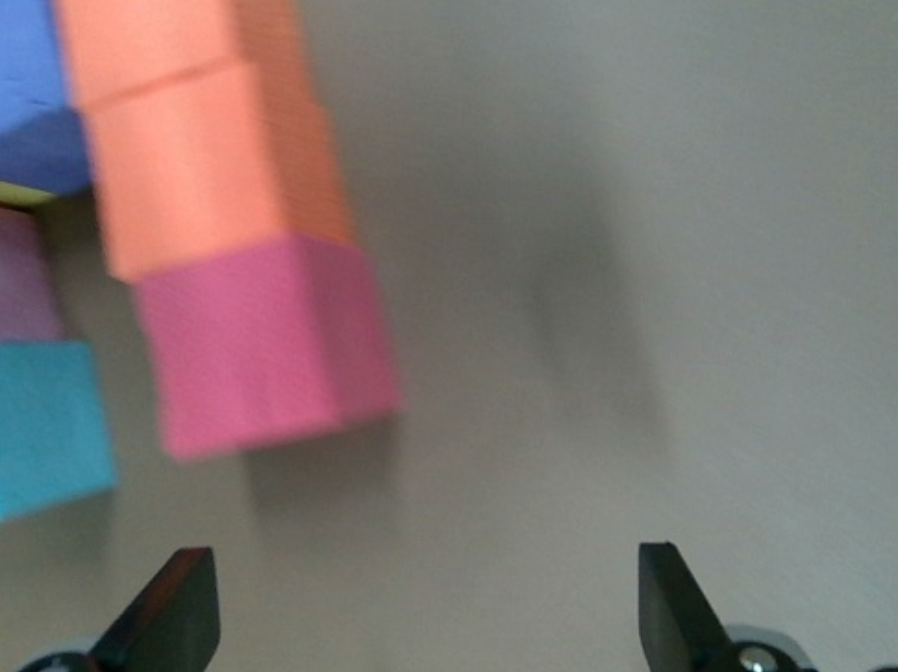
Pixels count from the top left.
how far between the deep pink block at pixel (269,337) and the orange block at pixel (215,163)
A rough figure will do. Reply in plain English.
The vector from the deep pink block at pixel (269,337) to the orange block at pixel (215,163) has a length of 0.06 m.
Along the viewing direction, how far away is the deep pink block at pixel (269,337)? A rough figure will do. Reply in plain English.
Looking through the camera, the deep pink block at pixel (269,337) is about 0.22 m away.
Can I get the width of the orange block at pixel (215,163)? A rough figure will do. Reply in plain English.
A gripper closing on the orange block at pixel (215,163) needs an opening of about 0.06 m.
